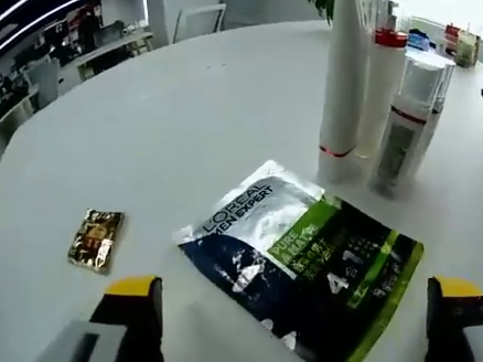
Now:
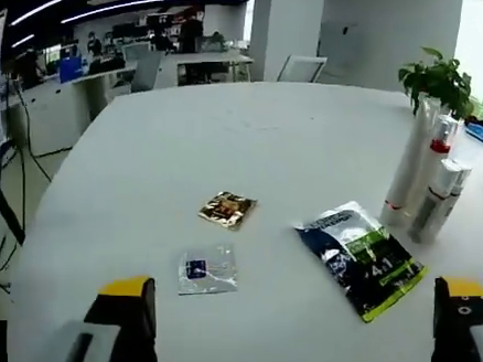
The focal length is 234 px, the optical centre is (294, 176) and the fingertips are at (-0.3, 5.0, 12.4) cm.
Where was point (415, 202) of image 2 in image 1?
[371, 136]
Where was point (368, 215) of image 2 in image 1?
[299, 178]
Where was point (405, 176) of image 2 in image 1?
[343, 95]
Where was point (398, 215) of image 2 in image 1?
[347, 163]
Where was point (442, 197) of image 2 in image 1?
[420, 118]
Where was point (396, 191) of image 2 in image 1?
[334, 125]
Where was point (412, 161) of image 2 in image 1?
[351, 70]
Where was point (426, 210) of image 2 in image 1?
[395, 146]
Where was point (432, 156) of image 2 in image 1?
[383, 55]
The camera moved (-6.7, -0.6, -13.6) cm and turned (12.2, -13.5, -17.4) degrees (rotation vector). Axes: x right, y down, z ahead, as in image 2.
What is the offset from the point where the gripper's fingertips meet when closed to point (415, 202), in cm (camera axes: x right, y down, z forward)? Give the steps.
Same point in image 1: (371, 136)
Lens distortion: too large to triangulate
Depth by eye ≈ 30.9 cm
Right of the camera ≈ 17.7 cm
Down from the camera ≈ 3.9 cm
From the fingertips = (right, down, depth) - fingertips = (17.7, 3.9, 30.9) - (-0.3, 5.0, 12.4) = (18.0, -1.1, 18.5) cm
Between the fingers? no
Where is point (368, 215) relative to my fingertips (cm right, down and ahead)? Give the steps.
Same point in image 1: (299, 178)
Lens distortion: too large to triangulate
Depth by eye ≈ 33.6 cm
Right of the camera ≈ 11.2 cm
Down from the camera ≈ 6.0 cm
From the fingertips = (right, down, depth) - fingertips = (11.2, 6.0, 33.6) - (-0.3, 5.0, 12.4) = (11.5, 1.0, 21.2) cm
Between the fingers? no
